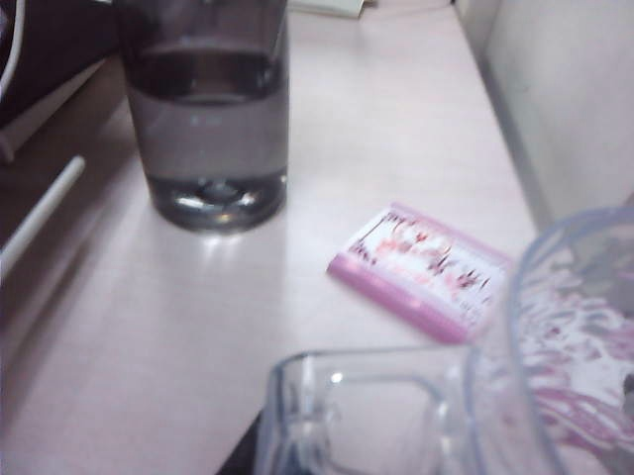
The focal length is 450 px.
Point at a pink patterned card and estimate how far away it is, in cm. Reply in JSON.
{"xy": [426, 271], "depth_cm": 20.4}
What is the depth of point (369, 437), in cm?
15.5
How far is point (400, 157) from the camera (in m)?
0.281
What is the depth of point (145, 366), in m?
0.168
